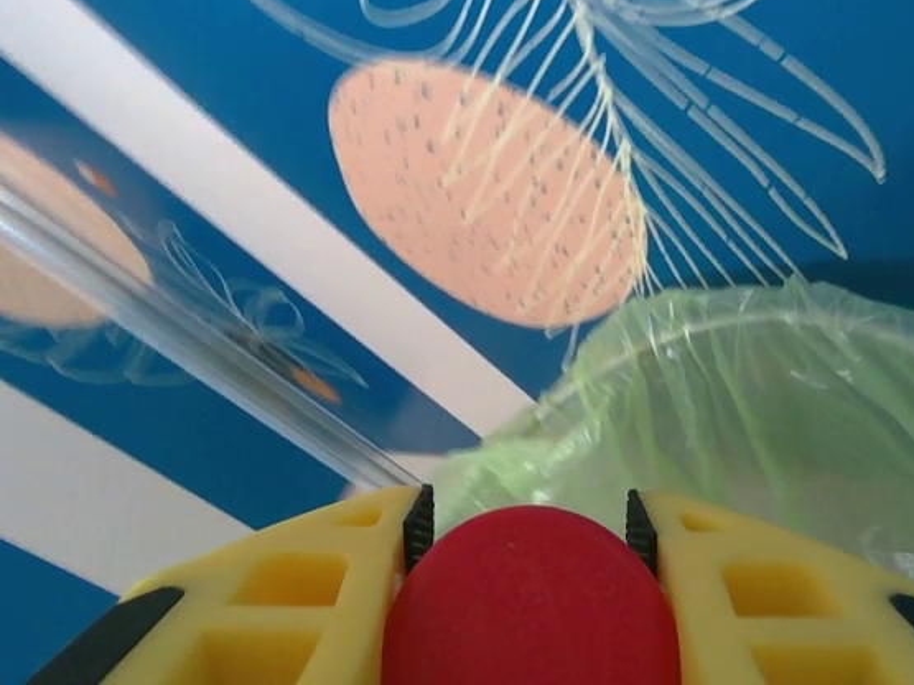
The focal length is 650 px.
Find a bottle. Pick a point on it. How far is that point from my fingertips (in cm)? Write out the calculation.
Where the fingertips would meet: at (533, 521), depth ≈ 9.4 cm
Bottle: at (531, 611), depth ≈ 6.9 cm
Ahead = object depth - fingertip depth = 6.9 - 9.4 = -2.5 cm
Right of the fingertips ≈ -0.1 cm
Down from the fingertips ≈ 0.1 cm
Total distance = sqrt(ahead^2 + right^2 + down^2) = sqrt((-2.5)^2 + (-0.1)^2 + 0.1^2) = 2.5 cm
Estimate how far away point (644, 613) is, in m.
0.07
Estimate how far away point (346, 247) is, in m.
0.40
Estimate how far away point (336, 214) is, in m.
0.38
